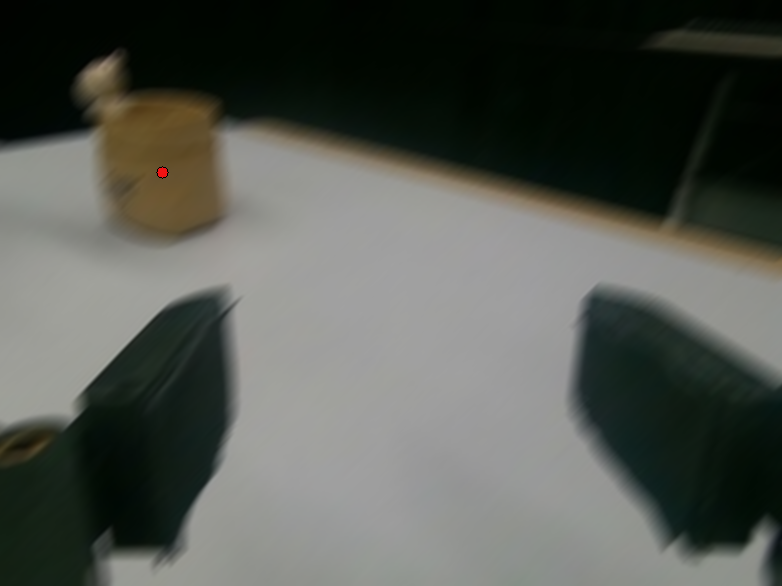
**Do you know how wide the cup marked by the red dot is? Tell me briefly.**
Just about 75 mm.

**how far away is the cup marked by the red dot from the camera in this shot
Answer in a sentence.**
The depth is 325 mm.

